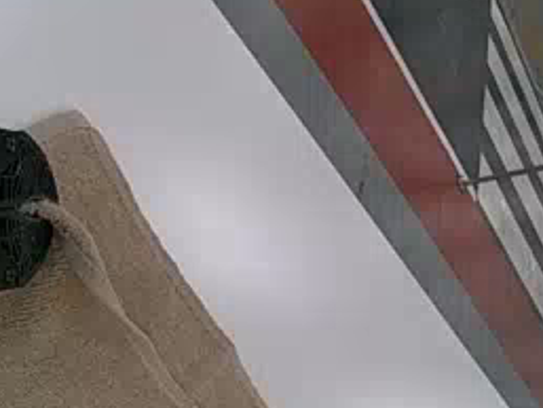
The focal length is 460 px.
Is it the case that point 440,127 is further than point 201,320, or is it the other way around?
point 440,127

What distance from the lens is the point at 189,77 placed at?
13.96 inches

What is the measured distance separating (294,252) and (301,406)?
129 mm

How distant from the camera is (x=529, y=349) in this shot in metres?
3.962

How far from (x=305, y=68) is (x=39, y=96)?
1.973 meters

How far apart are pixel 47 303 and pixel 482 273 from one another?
362.8 centimetres

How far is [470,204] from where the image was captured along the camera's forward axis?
3544 mm

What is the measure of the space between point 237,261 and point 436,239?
9.050ft

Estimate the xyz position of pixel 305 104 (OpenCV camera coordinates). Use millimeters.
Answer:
(141, -438, 2064)

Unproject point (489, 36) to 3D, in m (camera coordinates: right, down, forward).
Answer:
(2.286, -1.778, 5.219)

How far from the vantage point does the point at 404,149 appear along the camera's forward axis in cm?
282.0

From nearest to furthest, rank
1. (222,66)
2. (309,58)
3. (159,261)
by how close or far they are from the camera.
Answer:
(159,261) < (222,66) < (309,58)

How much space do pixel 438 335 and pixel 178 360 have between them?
438 mm

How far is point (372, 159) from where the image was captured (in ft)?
8.109

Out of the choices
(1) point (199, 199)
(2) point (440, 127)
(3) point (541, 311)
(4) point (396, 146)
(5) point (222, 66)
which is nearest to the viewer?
(1) point (199, 199)

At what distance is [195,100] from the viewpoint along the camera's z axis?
35.5 cm

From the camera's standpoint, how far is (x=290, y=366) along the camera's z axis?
38.3 centimetres

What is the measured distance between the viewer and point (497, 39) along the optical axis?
5501 mm

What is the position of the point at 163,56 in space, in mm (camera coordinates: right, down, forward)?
(-81, -111, 337)

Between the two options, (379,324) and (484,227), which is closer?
(379,324)

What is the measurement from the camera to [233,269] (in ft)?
1.155

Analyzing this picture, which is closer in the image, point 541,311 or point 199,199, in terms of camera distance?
point 199,199

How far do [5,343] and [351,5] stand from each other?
279.7 centimetres
